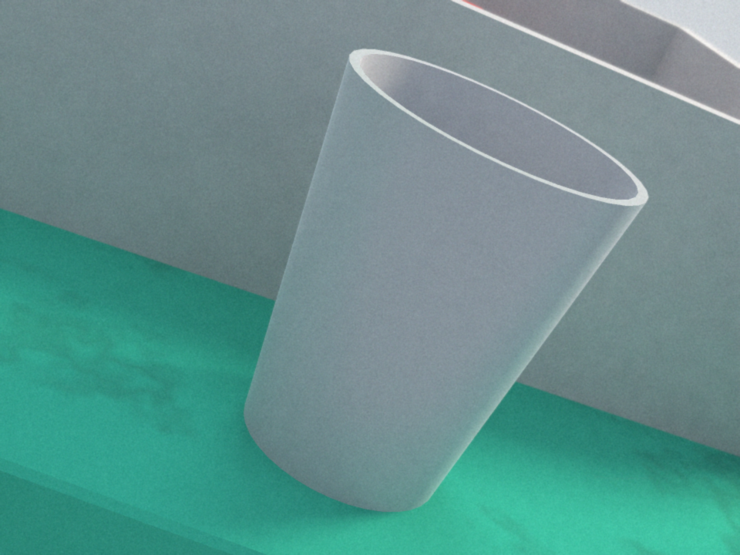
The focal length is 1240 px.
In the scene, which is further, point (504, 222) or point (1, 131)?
point (1, 131)

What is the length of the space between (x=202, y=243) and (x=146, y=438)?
11.4cm

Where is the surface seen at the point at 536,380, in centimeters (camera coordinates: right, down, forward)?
(6.3, 3.9, 46.7)

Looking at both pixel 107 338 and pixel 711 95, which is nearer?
pixel 107 338

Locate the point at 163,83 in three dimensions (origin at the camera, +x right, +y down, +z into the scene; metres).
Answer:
(-0.067, -0.063, 0.400)

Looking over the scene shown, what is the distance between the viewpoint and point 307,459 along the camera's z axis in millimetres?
335

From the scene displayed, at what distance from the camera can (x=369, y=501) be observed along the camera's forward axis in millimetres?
338

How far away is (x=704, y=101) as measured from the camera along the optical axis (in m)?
0.67

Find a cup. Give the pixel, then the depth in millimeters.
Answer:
(424,277), 304 millimeters

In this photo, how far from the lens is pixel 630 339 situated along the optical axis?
0.47 meters

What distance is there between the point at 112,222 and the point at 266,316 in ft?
0.20

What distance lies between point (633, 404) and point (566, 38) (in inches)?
11.88

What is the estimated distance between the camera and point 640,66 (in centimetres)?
72.8

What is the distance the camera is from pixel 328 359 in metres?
0.32

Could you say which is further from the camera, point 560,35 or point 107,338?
point 560,35

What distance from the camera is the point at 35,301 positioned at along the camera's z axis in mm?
365

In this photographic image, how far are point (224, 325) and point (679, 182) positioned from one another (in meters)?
0.17

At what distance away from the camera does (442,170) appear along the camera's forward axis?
0.961 ft
